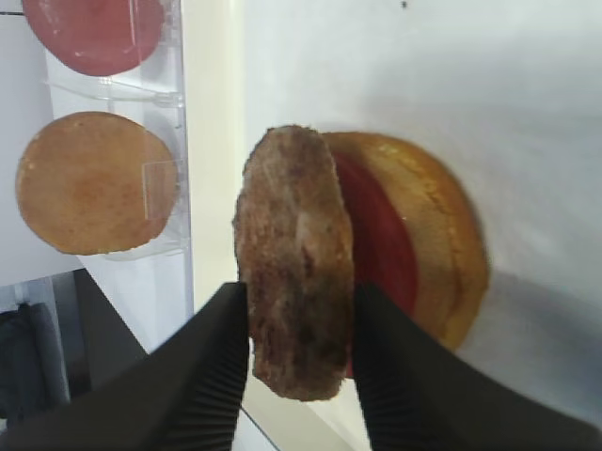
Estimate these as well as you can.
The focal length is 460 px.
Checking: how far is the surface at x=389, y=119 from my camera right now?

16.4 centimetres

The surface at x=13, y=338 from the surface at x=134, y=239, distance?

114.1 centimetres

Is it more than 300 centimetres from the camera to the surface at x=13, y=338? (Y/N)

N

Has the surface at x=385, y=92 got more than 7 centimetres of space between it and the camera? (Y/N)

Y

